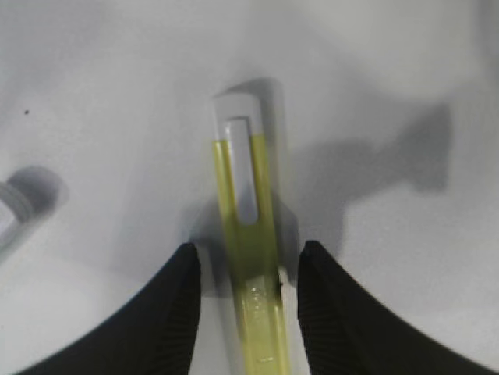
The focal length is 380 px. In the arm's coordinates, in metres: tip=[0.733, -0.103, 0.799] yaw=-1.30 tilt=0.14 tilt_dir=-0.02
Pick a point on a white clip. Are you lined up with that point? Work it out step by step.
White clip: pixel (248, 180)
Going straight down, the gripper lands at: (247, 252)
Offset right in the image ≈ -0.001 m
Offset up in the image ≈ 0.026 m
Image right, in the arm's axes = (cos(yaw), sin(yaw)) = (cos(-1.30), sin(-1.30)) = (0.267, -0.964)
Image up, in the arm's axes = (-sin(yaw), cos(yaw)) = (0.964, 0.267)
Move = offset right × image right + offset up × image up = -0.001 × (0.267, -0.964) + 0.026 × (0.964, 0.267) = (0.025, 0.008) m
Target = tip + move = (0.733, -0.103) + (0.025, 0.008) = (0.758, -0.095) m
Distance to move = √(0.025² + 0.008²) = 0.026 m
Lined up (within 0.02 m)? 0.026 ≥ 0.02, so no
